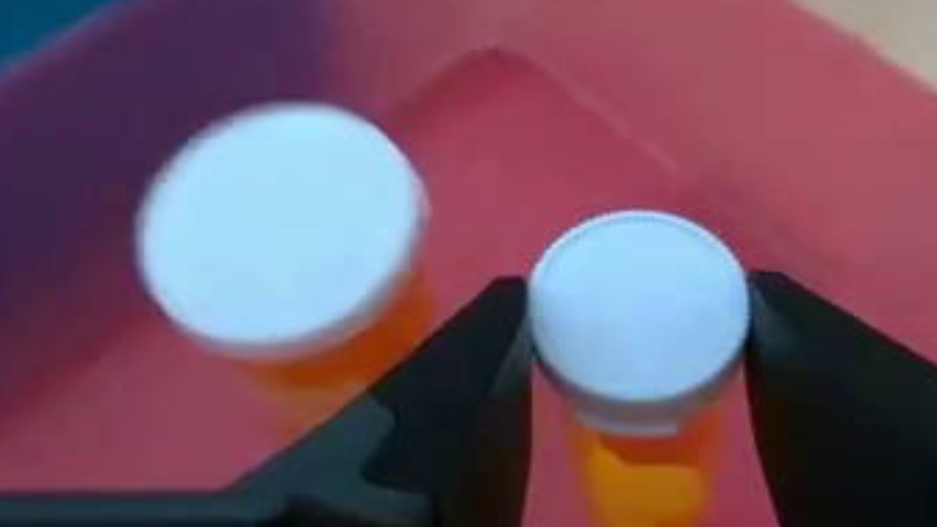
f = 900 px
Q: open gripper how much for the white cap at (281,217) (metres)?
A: roughly 0.044 metres
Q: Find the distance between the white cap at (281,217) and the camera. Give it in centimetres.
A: roughly 14.4 centimetres
